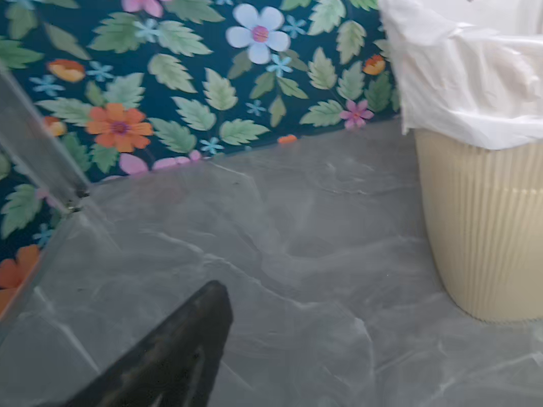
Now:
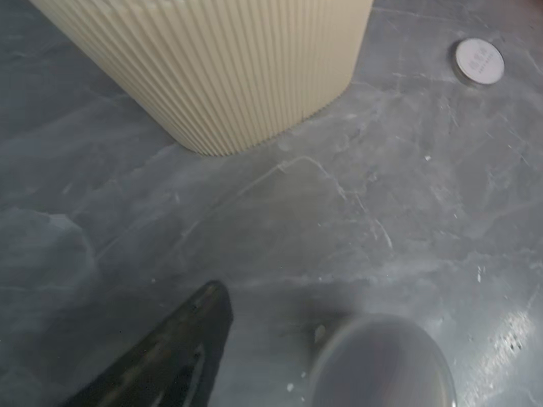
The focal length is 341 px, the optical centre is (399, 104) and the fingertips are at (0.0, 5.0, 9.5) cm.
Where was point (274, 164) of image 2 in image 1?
[529, 351]
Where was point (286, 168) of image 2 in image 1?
[541, 362]
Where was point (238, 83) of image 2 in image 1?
[534, 259]
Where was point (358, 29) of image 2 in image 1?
out of view
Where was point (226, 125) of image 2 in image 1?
[499, 294]
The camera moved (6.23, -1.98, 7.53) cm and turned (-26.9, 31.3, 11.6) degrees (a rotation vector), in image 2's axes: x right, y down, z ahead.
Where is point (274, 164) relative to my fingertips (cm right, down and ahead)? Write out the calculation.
In image 1: (529, 351)
Lens distortion: small
Without the rotation = (529, 351) rotated by (26.9, -31.3, -11.6) degrees = (351, 142)
Disparity in x = 351 − 274 = 77 px
Pixels from centre = 351 − 399 = -48 px
Depth = (focal length × move right − pixels from centre × move ahead) ÷ disparity = (341 × 6.23 − (-48) × 7.53) ÷ 77 = (2124.43 − (-361.44)) ÷ 77 = 2485.87 ÷ 77 = 32.3 cm
Right of the camera ≈ -11.7 cm
Down from the camera ≈ 5.3 cm
From the fingertips = (right, down, depth) − fingertips = (-11.7, 5.3, 32.3) − (0.0, 5.0, 9.5) = (-11.7, 0.3, 22.8) cm
Would closing now pinch that exact spot? no
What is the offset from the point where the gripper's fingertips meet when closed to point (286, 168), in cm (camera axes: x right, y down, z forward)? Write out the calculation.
In image 1: (541, 362)
Lens distortion: small
Without the rotation = (541, 362) rotated by (26.9, -31.3, -11.6) degrees = (361, 146)
Disparity in x = 361 − 286 = 75 px
Pixels from centre = 361 − 399 = -38 px
Depth = (focal length × move right − pixels from centre × move ahead) ÷ disparity = (341 × 6.23 − (-38) × 7.53) ÷ 75 = (2124.43 − (-286.14)) ÷ 75 = 2410.57 ÷ 75 = 32.1 cm
Right of the camera ≈ -10.6 cm
Down from the camera ≈ 5.6 cm
From the fingertips = (right, down, depth) − fingertips = (-10.6, 5.6, 32.1) − (0.0, 5.0, 9.5) = (-10.6, 0.6, 22.6) cm
Would closing now pinch that exact spot? no
